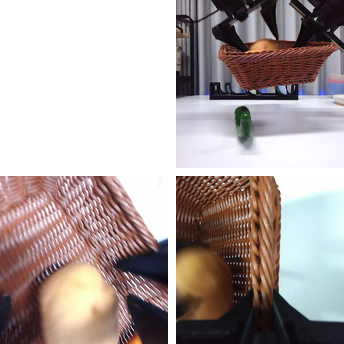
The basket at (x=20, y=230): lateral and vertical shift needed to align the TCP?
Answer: 43 millimeters to the left, 46 millimeters up
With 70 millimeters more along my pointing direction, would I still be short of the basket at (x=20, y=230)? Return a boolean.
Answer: False
